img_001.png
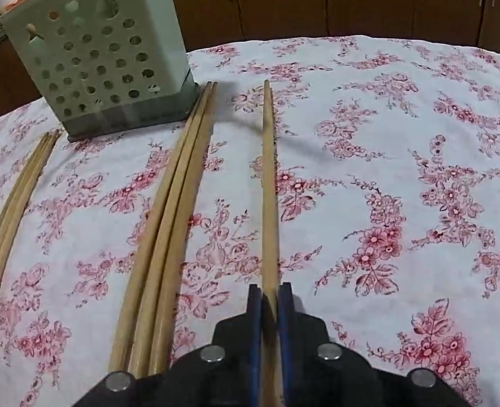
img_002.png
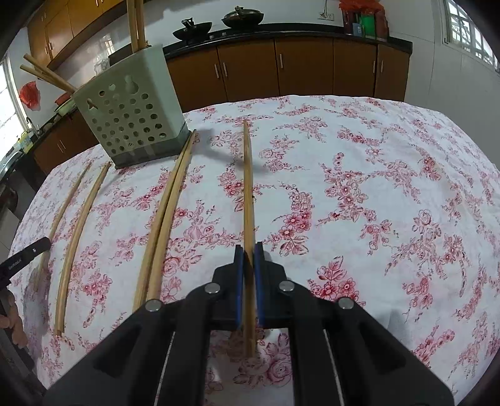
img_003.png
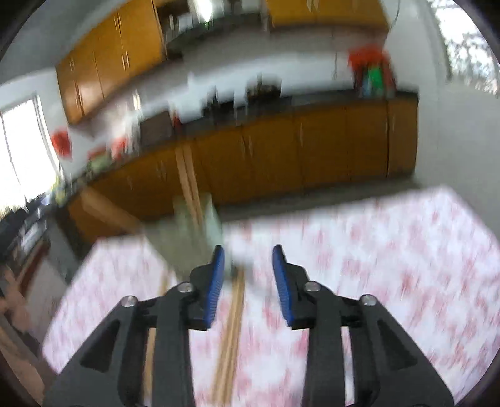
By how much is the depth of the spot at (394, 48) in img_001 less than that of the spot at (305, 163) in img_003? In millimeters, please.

1142 millimetres

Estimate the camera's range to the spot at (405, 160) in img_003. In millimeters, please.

1280 millimetres

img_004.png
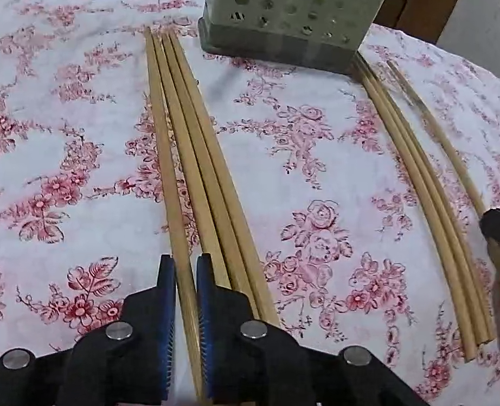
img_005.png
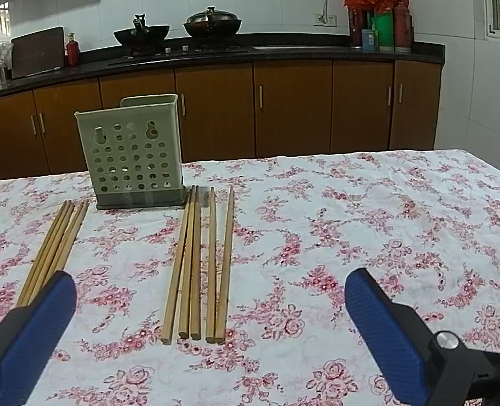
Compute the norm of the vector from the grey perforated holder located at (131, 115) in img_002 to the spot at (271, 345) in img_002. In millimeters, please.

264 millimetres

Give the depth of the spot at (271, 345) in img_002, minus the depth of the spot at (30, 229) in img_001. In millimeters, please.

-98 millimetres

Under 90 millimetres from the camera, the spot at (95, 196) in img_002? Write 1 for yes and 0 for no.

0

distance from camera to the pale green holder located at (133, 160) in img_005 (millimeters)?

401 millimetres

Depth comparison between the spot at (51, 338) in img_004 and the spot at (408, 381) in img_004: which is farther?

the spot at (408, 381) in img_004

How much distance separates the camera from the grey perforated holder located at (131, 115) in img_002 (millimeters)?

183 millimetres

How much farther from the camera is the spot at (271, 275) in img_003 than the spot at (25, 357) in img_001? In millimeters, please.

218 millimetres

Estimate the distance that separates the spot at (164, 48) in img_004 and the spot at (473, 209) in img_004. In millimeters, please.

259 millimetres

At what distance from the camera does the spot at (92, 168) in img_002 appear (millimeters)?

277 millimetres

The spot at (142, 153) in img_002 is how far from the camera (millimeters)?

232 millimetres

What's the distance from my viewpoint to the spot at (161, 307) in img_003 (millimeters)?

64 millimetres

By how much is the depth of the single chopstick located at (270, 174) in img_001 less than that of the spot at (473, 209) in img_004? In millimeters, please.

40 millimetres

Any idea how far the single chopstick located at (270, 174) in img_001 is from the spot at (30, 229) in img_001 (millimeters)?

182 millimetres

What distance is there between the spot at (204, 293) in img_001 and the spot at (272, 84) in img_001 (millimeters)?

187 millimetres

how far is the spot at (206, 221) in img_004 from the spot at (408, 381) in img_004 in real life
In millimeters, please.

124 millimetres

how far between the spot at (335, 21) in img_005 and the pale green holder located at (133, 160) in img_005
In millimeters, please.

2055 millimetres

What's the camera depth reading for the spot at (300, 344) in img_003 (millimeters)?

215 millimetres

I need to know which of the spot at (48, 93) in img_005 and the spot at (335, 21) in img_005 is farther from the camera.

the spot at (335, 21) in img_005

